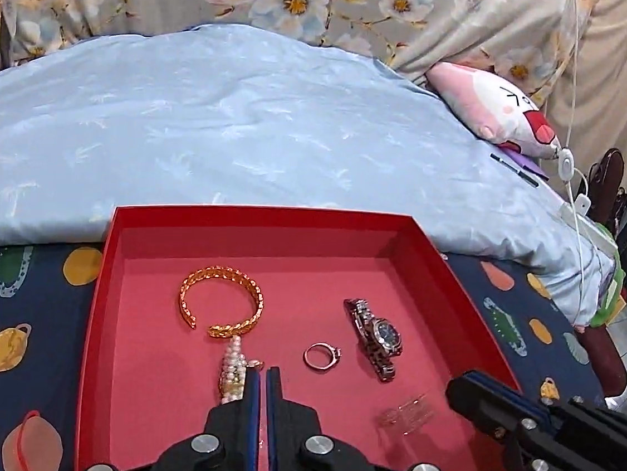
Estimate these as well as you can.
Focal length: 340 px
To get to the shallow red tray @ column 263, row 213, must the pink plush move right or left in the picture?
Left

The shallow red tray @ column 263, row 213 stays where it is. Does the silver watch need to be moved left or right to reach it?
Left

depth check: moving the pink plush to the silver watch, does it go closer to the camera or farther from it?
Closer

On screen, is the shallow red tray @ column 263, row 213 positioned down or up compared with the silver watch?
Up

